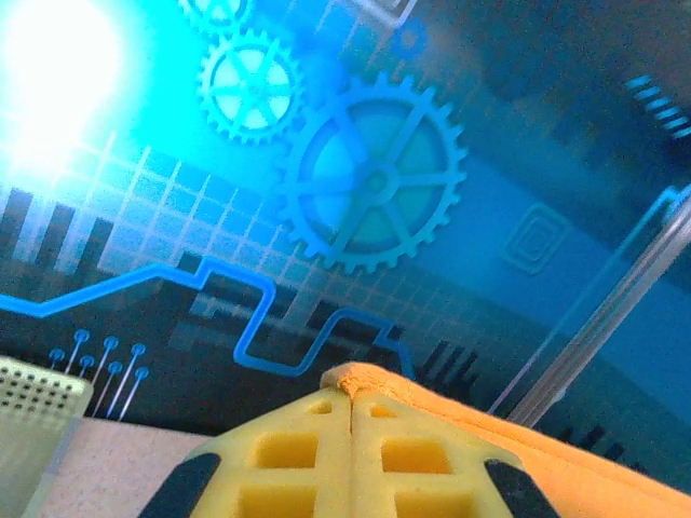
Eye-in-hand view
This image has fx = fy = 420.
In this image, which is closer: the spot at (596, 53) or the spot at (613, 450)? Closer: the spot at (596, 53)
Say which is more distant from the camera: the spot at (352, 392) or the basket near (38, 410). The basket near (38, 410) is further.
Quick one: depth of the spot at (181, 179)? It's roughly 20.1 in from the lens.
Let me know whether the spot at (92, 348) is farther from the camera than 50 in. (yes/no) no
